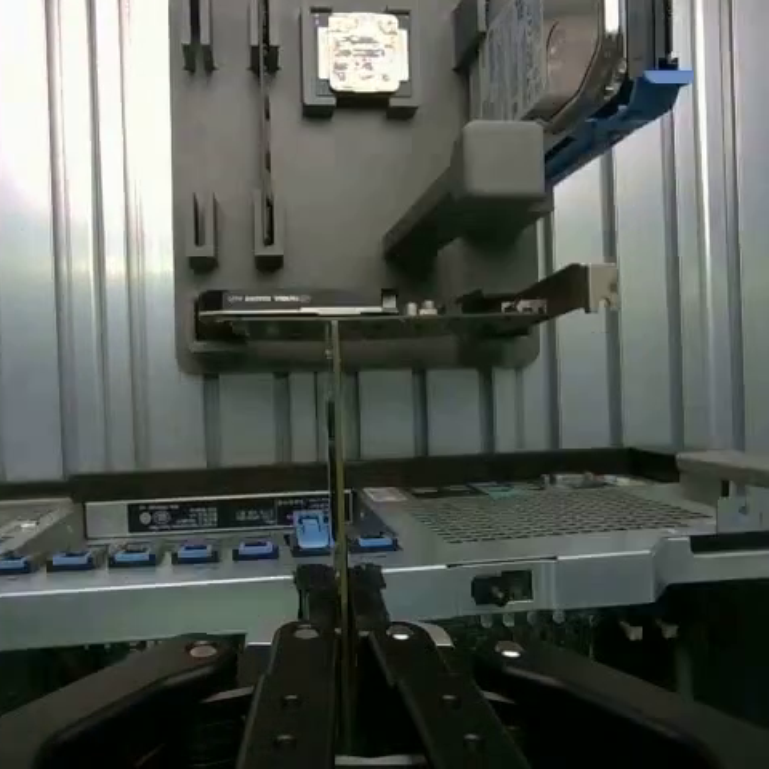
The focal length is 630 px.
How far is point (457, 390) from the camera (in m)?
0.367
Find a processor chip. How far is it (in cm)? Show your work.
Location: (361, 47)
Edge pixels: (318, 53), (407, 53)
Span in the image = 407 - 318 = 89 px
True span ~ 4.9 cm
Depth = focal length * true span / span in the image = 630 * 4.9 / 89 = 34.7 cm
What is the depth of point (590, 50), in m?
0.227
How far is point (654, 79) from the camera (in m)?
0.203
